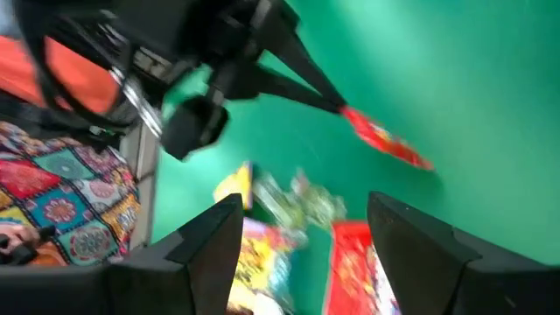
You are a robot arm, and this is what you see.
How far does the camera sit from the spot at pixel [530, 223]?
Looks like 17.5 cm.
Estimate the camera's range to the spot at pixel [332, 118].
Depth: 30.6 cm.
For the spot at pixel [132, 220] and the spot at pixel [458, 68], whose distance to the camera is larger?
Looks like the spot at pixel [132, 220].
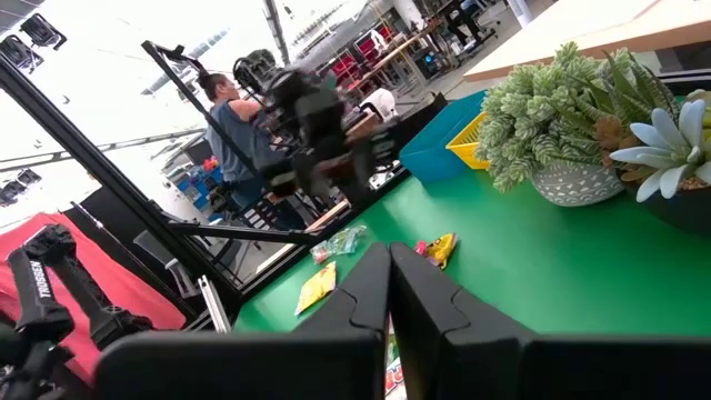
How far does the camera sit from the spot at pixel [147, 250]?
Looks like 322.1 cm.
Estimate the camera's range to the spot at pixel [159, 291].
Depth: 324.4 cm.
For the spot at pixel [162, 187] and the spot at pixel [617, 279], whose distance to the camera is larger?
Looks like the spot at pixel [162, 187].
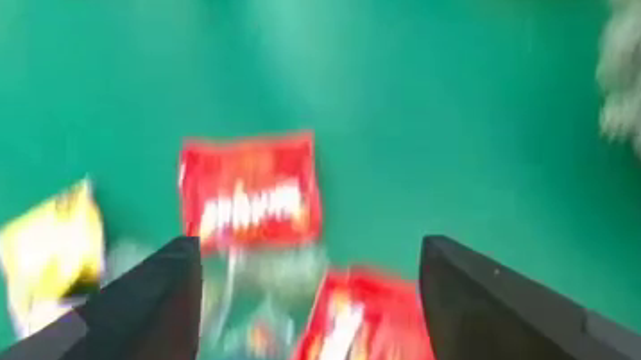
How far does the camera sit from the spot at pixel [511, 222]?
Looks like 33.7 cm.
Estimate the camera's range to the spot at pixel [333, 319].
Depth: 30.7 cm.
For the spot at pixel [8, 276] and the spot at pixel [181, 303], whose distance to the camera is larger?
Looks like the spot at pixel [8, 276].
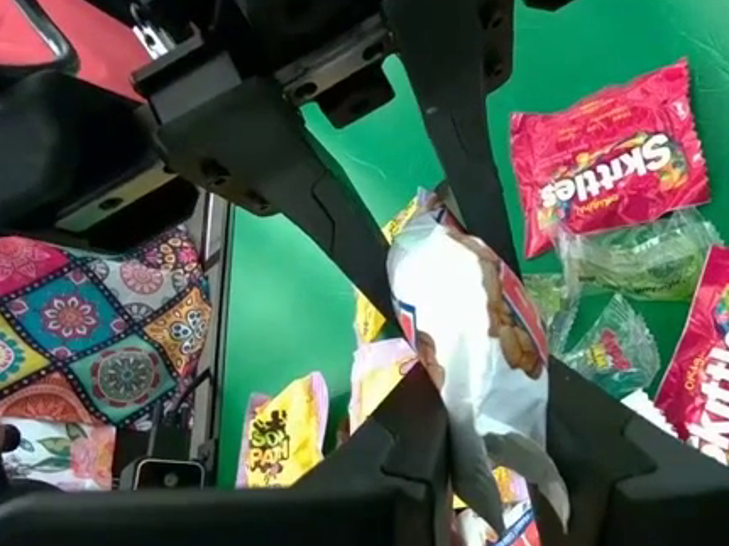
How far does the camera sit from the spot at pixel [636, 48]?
Looks like 23.8 cm.
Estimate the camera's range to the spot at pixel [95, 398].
Depth: 214.2 cm.
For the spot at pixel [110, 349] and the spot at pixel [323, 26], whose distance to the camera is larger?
Looks like the spot at pixel [110, 349].
